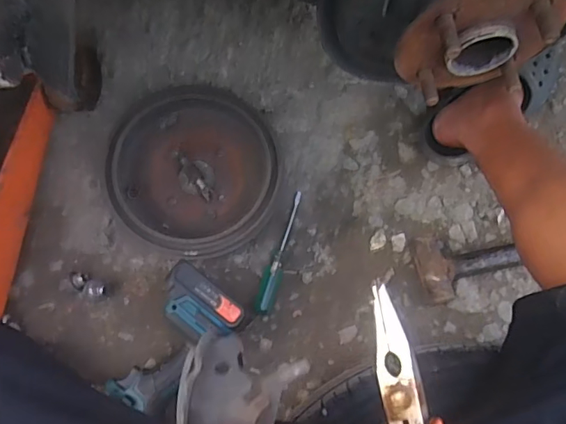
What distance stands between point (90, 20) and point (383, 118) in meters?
0.476

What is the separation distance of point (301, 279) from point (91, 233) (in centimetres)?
29.9

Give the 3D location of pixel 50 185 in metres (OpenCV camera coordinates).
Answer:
(-0.329, -0.037, 0.680)

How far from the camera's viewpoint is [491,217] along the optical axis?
0.695m

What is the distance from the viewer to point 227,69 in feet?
2.432

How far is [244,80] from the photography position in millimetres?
740

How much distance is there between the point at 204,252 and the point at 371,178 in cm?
26.9

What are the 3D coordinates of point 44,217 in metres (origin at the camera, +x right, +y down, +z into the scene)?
(-0.335, 0.008, 0.674)

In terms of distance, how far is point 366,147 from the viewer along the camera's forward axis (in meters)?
0.719

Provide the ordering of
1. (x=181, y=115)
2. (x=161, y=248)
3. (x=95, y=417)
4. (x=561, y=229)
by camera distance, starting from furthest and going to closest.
(x=181, y=115) → (x=161, y=248) → (x=561, y=229) → (x=95, y=417)

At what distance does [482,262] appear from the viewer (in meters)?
0.646

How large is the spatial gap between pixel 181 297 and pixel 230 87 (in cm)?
33.4

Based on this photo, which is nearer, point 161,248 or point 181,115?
point 161,248

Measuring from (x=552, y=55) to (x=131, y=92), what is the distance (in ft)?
2.069

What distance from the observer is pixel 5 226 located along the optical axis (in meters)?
0.586

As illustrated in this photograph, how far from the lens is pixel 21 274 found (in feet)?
2.153

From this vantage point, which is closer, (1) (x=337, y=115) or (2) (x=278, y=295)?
(2) (x=278, y=295)

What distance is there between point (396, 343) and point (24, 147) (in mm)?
562

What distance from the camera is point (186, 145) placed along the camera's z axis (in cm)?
70.2

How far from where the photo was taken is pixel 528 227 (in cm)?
48.3

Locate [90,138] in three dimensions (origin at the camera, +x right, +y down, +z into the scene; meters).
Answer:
(-0.281, -0.107, 0.701)

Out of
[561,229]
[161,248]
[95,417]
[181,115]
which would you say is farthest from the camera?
[181,115]

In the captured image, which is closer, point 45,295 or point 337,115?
point 45,295
